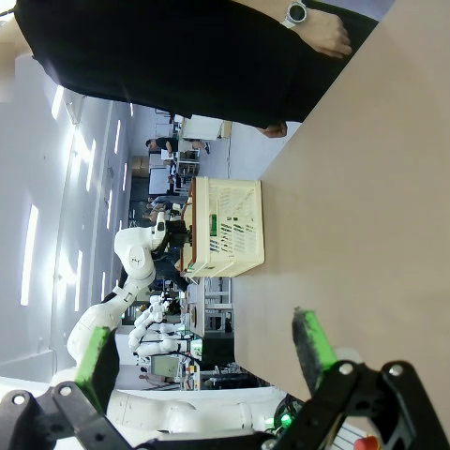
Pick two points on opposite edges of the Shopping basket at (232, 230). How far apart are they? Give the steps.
Real size: about 17.5 cm
Edges: (195, 226), (263, 230)
Apparent size = sqrt((263 - 195)^2 + (230 - 226)^2) = 68 px
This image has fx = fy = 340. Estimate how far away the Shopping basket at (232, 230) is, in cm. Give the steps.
Depth = focal length * real size / apparent size = 340 * 17.5 / 68 = 87.5 cm
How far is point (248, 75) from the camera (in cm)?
59.1
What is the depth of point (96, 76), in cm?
59.8
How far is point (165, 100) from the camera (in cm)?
65.9
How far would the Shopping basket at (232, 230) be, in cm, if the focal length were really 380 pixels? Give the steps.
Depth = focal length * real size / apparent size = 380 * 17.5 / 68 = 97.8 cm
